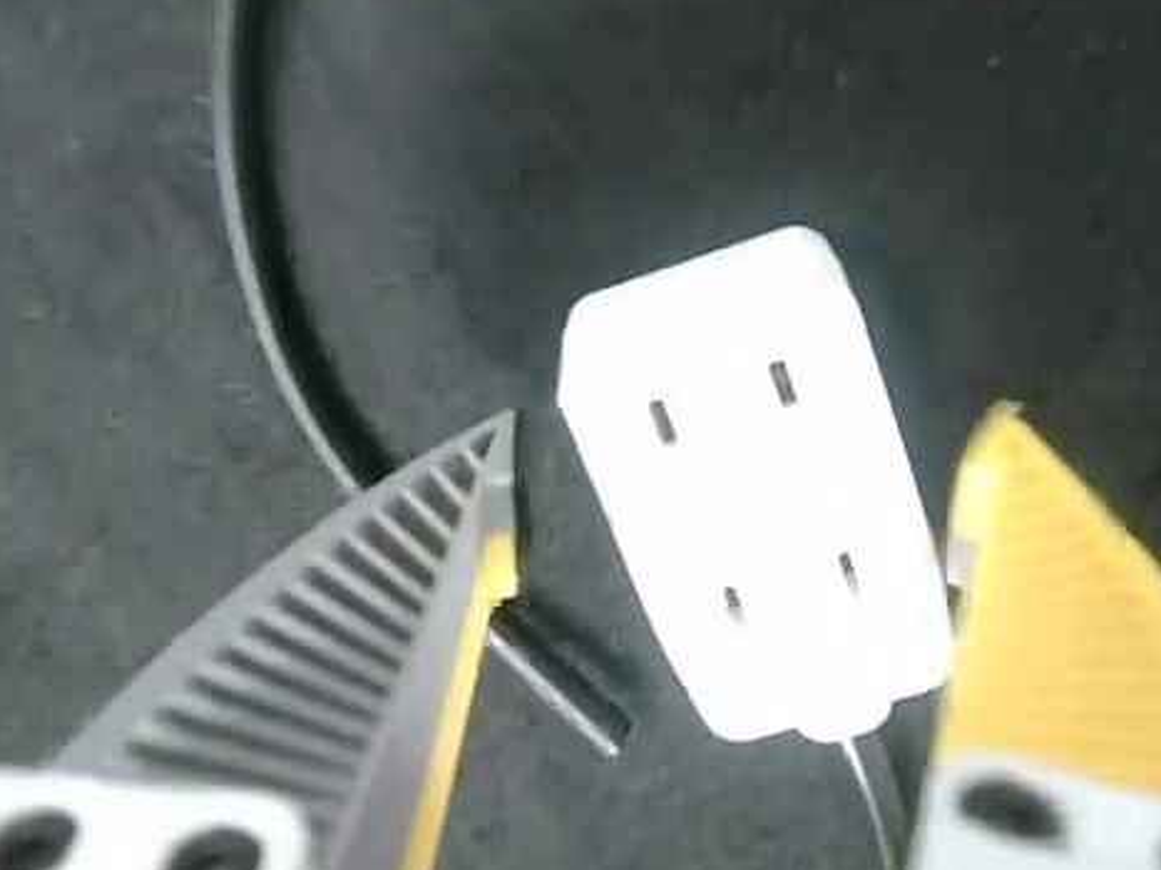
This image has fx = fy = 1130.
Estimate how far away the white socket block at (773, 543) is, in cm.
12.4
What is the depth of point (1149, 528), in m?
0.131
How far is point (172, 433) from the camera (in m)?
0.134
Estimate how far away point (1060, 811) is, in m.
0.070
